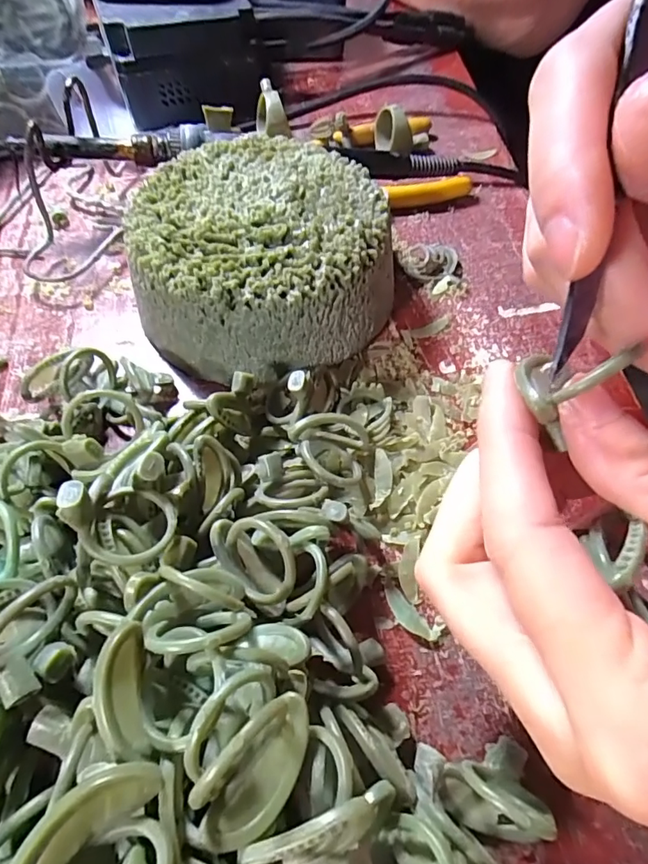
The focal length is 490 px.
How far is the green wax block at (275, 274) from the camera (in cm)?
20.0
